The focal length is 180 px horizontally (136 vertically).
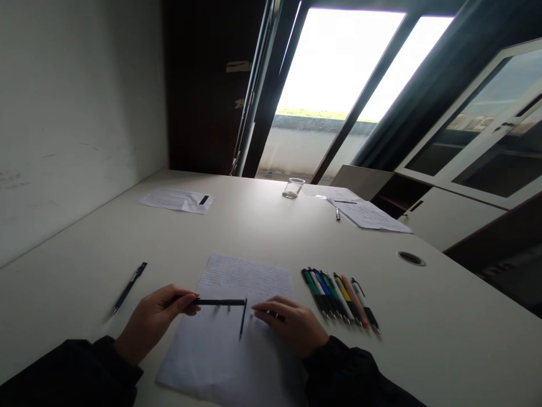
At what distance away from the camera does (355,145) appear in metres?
2.327

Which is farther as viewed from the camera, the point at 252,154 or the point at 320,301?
the point at 252,154

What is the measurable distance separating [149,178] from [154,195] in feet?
0.902

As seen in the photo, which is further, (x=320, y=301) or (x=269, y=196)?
(x=269, y=196)

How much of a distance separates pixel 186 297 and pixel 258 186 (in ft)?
2.652

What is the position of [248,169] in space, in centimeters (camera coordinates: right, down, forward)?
(-27.0, -53.9, 211.8)

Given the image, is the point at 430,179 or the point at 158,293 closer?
the point at 158,293

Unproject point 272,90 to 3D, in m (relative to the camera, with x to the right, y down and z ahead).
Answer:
(0.011, -1.302, 1.596)

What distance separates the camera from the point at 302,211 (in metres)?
0.882

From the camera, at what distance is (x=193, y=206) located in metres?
0.661

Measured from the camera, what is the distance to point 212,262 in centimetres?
43.6

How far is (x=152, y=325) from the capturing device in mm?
225

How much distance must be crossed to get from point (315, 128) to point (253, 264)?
205.4 centimetres

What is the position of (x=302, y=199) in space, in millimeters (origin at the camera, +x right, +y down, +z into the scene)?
(144, -24, 972)

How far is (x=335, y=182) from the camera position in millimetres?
2295

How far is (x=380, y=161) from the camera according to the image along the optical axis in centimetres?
208.5

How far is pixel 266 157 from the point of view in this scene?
3055 mm

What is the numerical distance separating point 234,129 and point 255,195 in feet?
1.748

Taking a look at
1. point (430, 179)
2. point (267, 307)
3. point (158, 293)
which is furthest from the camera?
point (430, 179)

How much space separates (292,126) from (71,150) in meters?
2.016

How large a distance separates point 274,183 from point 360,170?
4.649 feet

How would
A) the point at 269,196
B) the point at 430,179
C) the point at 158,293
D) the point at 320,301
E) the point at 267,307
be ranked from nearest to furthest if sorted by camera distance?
the point at 158,293
the point at 267,307
the point at 320,301
the point at 269,196
the point at 430,179

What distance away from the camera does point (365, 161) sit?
2.105 m
